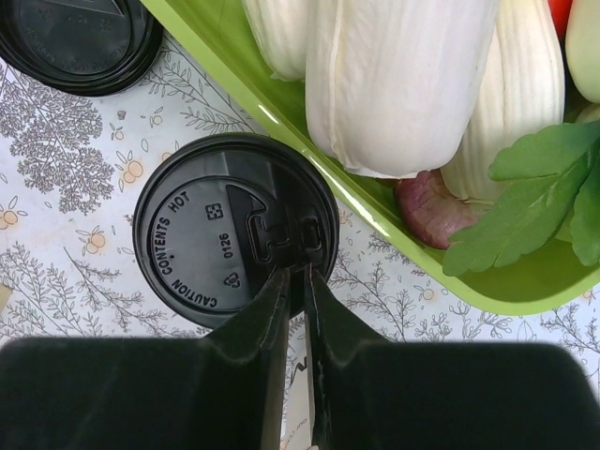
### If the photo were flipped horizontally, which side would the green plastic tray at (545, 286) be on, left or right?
left

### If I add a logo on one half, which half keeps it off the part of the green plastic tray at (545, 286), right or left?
left

